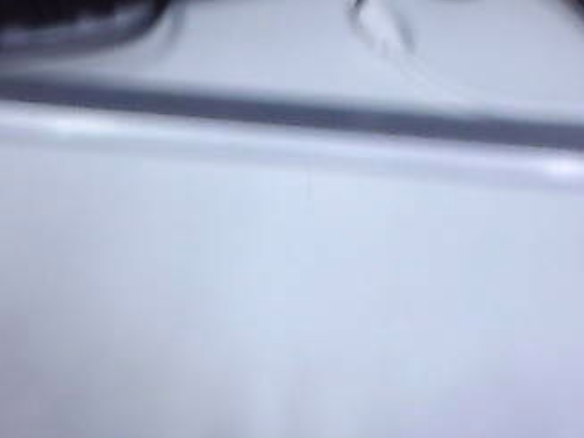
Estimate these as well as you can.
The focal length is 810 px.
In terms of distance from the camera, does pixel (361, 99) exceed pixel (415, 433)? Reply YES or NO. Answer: YES
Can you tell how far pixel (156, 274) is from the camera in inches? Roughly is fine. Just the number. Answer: 8
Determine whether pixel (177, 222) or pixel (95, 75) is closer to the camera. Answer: pixel (177, 222)
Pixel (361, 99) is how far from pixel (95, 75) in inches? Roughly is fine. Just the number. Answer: 3
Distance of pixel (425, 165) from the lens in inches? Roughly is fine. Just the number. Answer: 9
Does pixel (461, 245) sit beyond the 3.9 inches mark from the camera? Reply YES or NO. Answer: YES
